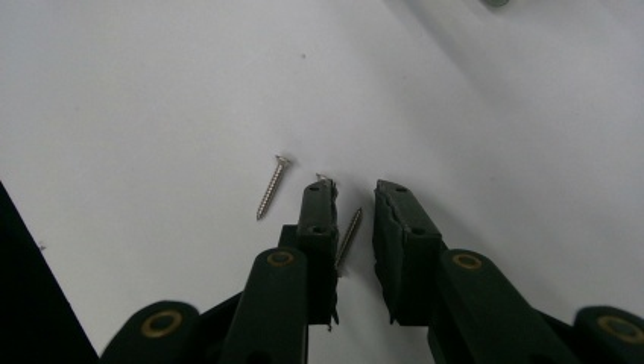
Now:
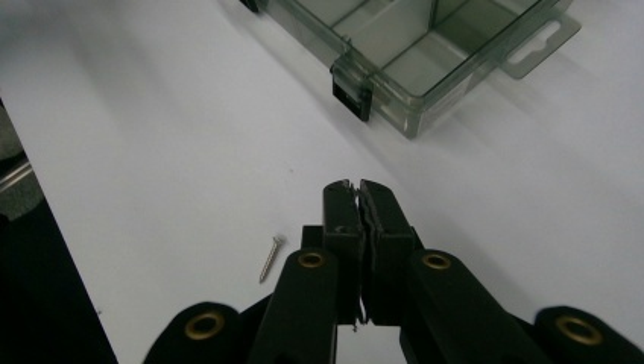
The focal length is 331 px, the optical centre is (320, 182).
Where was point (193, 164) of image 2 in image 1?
[157, 44]
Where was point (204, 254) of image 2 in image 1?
[178, 176]
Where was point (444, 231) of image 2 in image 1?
[534, 155]
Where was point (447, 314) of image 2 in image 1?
on the gripper
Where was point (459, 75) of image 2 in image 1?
out of view
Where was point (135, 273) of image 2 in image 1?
[86, 199]
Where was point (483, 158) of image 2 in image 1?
[612, 43]
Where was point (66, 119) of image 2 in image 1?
out of view
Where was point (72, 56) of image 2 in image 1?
out of view
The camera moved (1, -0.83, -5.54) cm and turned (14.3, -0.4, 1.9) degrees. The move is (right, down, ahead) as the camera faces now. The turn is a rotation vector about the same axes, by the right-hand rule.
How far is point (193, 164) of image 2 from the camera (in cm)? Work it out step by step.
Same point in image 1: (157, 44)
Lens distortion: small
Corrected for the turn = (157, 44) rotated by (-14.3, 0.4, -1.9) degrees = (168, 139)
Disparity in x = 168 - 193 = -25 px
Pixels from centre = 168 - 320 = -152 px
Depth = (focal length × move right - pixels from centre × move ahead) / disparity = (331 × 1 - (-152) × (-5.54)) / (-25) = (331 - 842.08) / (-25) = -511.08 / (-25) = 20.4 cm
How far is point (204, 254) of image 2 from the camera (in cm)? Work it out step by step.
Same point in image 1: (178, 176)
Lens distortion: small
Corrected for the turn = (178, 176) rotated by (-14.3, 0.4, -1.9) degrees = (178, 265)
Disparity in x = 178 - 204 = -26 px
Pixels from centre = 178 - 320 = -142 px
Depth = (focal length × move right - pixels from centre × move ahead) / disparity = (331 × 1 - (-142) × (-5.54)) / (-26) = (331 - 786.68) / (-26) = -455.68 / (-26) = 17.5 cm
